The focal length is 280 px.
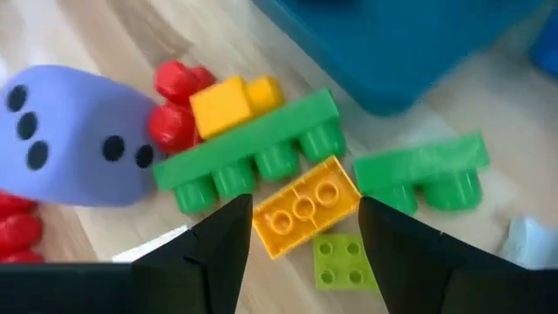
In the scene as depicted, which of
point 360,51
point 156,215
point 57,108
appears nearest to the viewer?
point 57,108

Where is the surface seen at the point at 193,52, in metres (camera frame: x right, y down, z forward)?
(-0.072, -0.089, 0.237)

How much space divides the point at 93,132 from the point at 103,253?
0.121 meters

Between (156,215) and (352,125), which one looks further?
(156,215)

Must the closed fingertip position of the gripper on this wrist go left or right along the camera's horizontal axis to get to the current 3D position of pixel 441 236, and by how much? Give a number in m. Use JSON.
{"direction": "right", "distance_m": 0.031}

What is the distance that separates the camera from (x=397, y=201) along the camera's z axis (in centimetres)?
15.1

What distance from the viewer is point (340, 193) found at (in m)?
0.164

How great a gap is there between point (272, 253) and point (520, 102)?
170mm

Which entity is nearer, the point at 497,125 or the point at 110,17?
the point at 497,125

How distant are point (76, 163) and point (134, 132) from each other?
0.040 meters

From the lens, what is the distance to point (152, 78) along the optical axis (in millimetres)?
245

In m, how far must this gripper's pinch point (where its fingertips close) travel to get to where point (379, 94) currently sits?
0.061

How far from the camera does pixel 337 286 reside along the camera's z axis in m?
0.167

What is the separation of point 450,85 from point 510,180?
0.212ft

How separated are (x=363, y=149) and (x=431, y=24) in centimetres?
9.3

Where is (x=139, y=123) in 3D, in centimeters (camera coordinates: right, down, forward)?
(-9.3, -2.4, 18.9)

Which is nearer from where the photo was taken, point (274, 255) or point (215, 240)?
point (215, 240)

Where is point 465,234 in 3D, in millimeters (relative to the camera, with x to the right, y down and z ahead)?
(106, 43, 161)

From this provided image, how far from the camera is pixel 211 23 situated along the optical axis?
0.236 meters

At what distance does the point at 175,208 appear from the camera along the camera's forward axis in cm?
21.8

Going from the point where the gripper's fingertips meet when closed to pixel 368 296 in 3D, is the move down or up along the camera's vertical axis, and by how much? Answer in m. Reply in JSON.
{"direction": "down", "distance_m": 0.065}

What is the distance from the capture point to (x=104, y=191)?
0.577ft

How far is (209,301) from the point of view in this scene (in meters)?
0.063

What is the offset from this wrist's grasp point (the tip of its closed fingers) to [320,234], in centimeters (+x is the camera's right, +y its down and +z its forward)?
(1.6, 3.0, 7.3)

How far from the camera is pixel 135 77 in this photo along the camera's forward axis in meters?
0.251

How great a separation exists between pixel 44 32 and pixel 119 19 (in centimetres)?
9.8

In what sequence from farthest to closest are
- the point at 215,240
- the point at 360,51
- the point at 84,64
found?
the point at 84,64
the point at 360,51
the point at 215,240
